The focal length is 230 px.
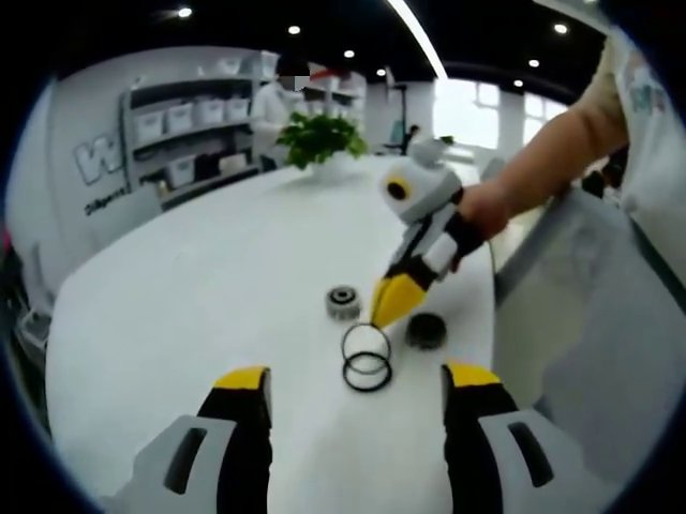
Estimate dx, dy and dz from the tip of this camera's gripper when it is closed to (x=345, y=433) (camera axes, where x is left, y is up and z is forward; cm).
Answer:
(0.8, -7.7, 3.0)

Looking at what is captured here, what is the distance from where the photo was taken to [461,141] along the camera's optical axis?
4.07m

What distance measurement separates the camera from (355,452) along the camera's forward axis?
13.1 centimetres

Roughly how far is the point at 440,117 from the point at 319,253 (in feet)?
17.21

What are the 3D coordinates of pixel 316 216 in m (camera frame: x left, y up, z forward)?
(0.082, 0.113, 0.538)

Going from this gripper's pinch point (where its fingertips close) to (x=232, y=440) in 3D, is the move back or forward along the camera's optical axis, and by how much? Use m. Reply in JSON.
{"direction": "back", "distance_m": 0.067}

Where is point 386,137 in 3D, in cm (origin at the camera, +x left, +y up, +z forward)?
(-79.2, 282.3, 451.2)

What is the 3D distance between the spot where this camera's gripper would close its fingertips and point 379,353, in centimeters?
10.7

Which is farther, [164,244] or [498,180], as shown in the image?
[164,244]

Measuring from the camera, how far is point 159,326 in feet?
0.77

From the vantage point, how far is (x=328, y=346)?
0.22 metres

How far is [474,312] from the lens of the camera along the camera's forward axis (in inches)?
9.92

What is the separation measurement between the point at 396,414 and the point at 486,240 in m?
0.21

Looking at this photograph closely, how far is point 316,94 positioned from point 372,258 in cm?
362.3

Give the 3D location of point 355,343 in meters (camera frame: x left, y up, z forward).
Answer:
(-0.005, -0.083, 0.227)

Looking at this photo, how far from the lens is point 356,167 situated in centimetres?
116.9

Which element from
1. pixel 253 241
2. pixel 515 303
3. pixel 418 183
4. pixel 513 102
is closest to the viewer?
pixel 418 183

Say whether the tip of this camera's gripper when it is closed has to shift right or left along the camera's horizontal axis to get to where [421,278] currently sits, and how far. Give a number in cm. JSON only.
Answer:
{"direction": "right", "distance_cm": 5.5}

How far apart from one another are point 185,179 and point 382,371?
8.018 ft

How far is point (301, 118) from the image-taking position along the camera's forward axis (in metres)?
0.76

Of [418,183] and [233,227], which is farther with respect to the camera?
[233,227]

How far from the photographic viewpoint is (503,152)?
146.31 inches

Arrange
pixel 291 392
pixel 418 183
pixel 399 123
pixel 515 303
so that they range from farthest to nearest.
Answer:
pixel 399 123
pixel 515 303
pixel 418 183
pixel 291 392

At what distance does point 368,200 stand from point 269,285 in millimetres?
414

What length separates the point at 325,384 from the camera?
0.19 m

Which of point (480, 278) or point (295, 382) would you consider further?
point (480, 278)

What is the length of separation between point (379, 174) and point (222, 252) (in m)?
0.81
